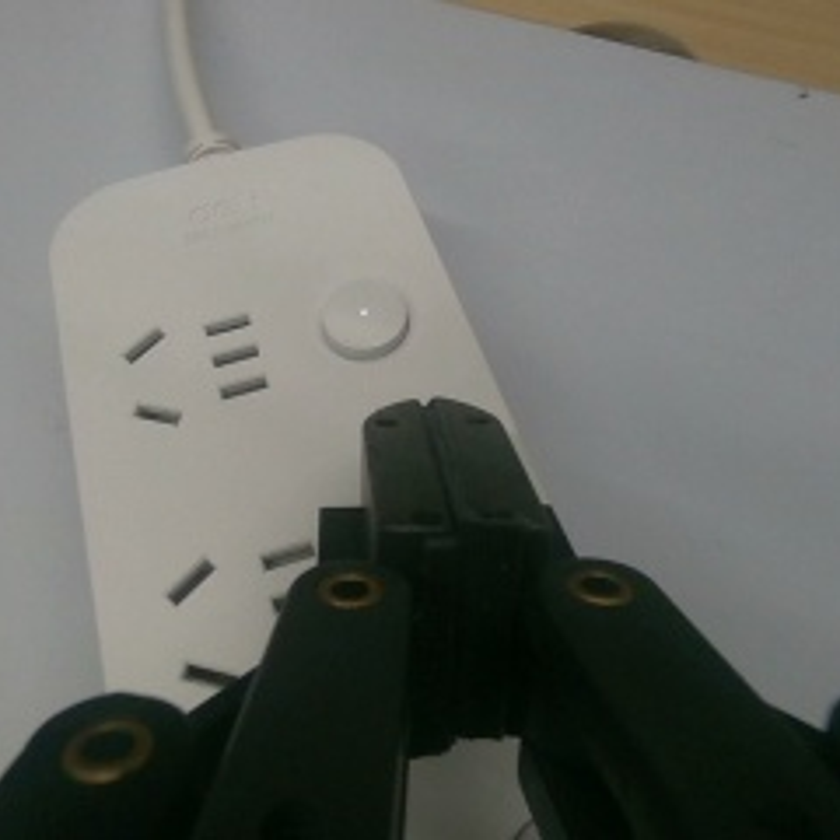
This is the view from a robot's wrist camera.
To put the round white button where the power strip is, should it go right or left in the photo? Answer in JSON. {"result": "left"}
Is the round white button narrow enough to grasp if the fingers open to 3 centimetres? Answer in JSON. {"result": true}
